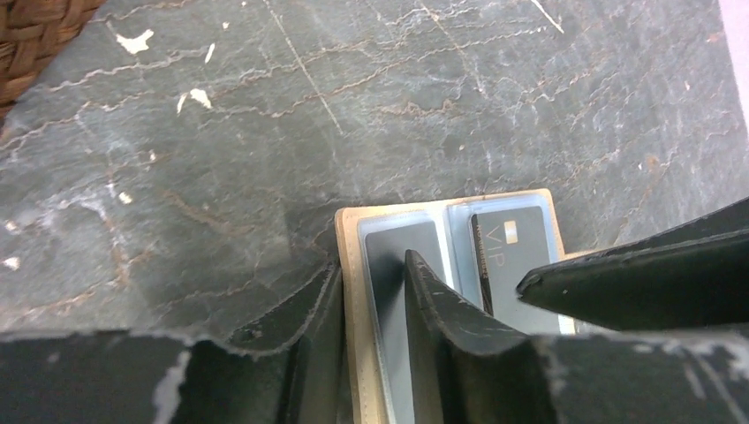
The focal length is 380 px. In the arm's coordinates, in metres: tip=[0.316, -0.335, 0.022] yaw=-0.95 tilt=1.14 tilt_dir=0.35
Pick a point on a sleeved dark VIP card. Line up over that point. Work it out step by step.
Sleeved dark VIP card: pixel (510, 243)
Going straight down, the gripper lands at: (369, 261)
Offset right in the picture ≈ 0.083 m
Offset up in the picture ≈ 0.011 m
Picture right, in the arm's axes = (cos(yaw), sin(yaw)) = (cos(-0.95), sin(-0.95)) = (0.582, -0.813)
Picture up, in the arm's axes = (-sin(yaw), cos(yaw)) = (0.813, 0.582)
Move = offset right × picture right + offset up × picture up = 0.083 × (0.582, -0.813) + 0.011 × (0.813, 0.582) = (0.057, -0.061) m
Goal = tip + move = (0.316, -0.335) + (0.057, -0.061) = (0.373, -0.396) m
Distance to move = √(0.057² + (-0.061)²) = 0.083 m
Lined up to begin with (within 0.02 m)? 0.083 ≥ 0.02, so no
